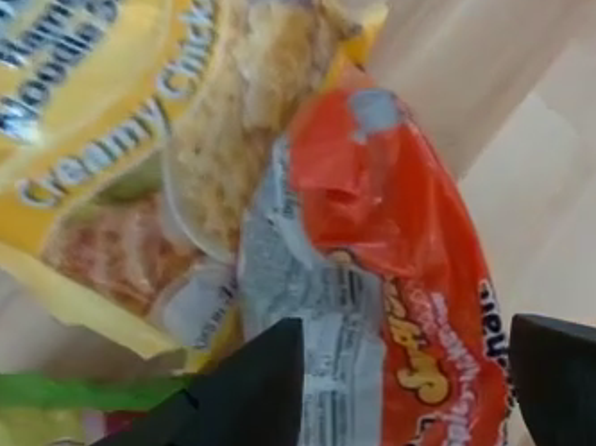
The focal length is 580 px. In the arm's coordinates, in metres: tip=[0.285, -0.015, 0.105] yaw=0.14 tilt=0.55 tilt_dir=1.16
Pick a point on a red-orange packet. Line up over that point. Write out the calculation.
Red-orange packet: at (392, 328)
Going straight down, the gripper lands at: (366, 338)
Error right in the picture ~ 0.005 m
Error up in the picture ~ 0.002 m
Picture right, in the arm's axes = (cos(yaw), sin(yaw)) = (cos(0.14), sin(0.14)) = (0.990, 0.140)
Picture up, in the arm's axes = (-sin(yaw), cos(yaw)) = (-0.140, 0.990)
Move = error right * picture right + error up * picture up = 0.005 * (0.990, 0.140) + 0.002 * (-0.140, 0.990) = (0.005, 0.003) m
Goal = tip + move = (0.285, -0.015) + (0.005, 0.003) = (0.290, -0.012) m
Length of the move = sqrt(0.005**2 + 0.003**2) = 0.006 m
Already lined up (within 0.02 m)? 0.006 < 0.02, so yes
